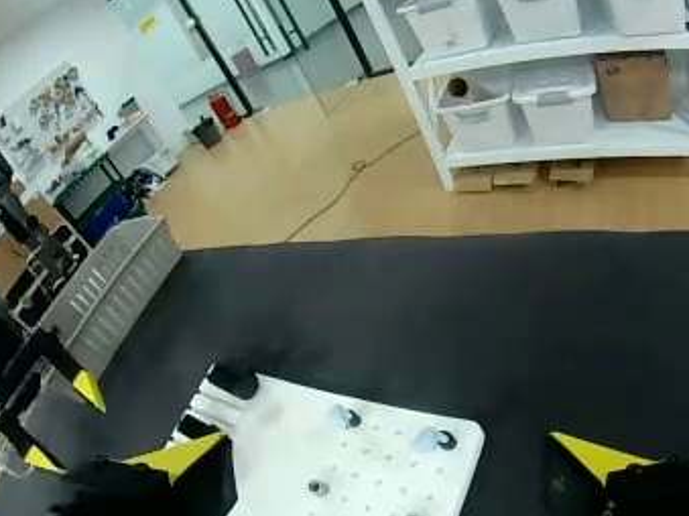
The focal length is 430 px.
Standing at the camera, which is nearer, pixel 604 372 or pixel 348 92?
pixel 604 372

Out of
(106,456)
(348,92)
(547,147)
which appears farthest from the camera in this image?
(348,92)

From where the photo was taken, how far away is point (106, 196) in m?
3.421

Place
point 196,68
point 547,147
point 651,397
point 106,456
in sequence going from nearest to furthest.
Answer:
1. point 651,397
2. point 106,456
3. point 547,147
4. point 196,68

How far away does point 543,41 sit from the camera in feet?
3.850

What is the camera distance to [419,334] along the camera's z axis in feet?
1.162

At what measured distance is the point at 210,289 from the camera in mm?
579

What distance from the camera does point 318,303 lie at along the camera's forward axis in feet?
1.461

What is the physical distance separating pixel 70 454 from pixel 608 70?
1808 millimetres

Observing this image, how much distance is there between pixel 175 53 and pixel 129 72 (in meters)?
0.548

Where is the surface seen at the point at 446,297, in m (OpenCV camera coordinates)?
(0.089, 0.035, 0.370)

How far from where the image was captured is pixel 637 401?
220 mm

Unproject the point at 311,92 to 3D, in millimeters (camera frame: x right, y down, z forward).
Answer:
(-334, -1542, 3806)

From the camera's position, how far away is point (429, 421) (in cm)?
28.3

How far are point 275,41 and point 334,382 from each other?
4069 millimetres

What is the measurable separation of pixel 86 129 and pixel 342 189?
2984mm

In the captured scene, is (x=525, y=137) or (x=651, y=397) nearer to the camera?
(x=651, y=397)

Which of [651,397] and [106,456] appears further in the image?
[106,456]

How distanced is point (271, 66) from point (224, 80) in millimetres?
582

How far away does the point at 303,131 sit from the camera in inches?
126.16

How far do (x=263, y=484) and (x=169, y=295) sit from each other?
1.318ft

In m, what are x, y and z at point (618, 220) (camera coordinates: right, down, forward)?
(0.926, -0.146, 1.252)

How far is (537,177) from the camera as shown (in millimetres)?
1604
